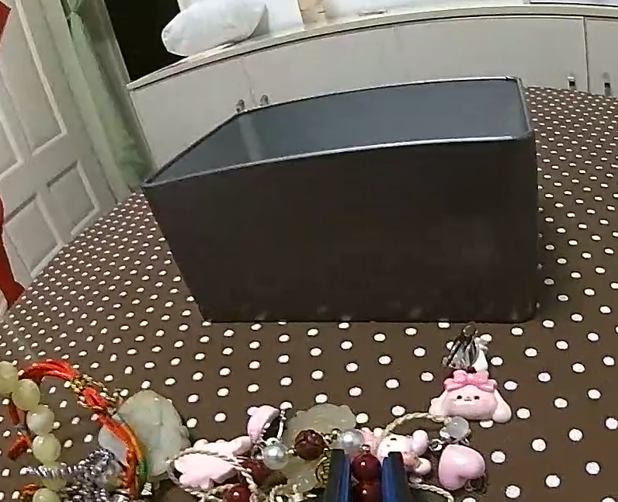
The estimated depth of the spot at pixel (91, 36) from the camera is 2123 mm.
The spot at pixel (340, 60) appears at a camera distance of 985 mm.
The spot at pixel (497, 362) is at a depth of 143 mm.
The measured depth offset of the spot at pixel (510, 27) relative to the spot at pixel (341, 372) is 642 mm.
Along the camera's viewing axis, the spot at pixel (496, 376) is 137 mm out.
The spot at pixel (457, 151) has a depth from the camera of 131 mm.
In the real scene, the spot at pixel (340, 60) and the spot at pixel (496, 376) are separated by 963 mm, point to point.
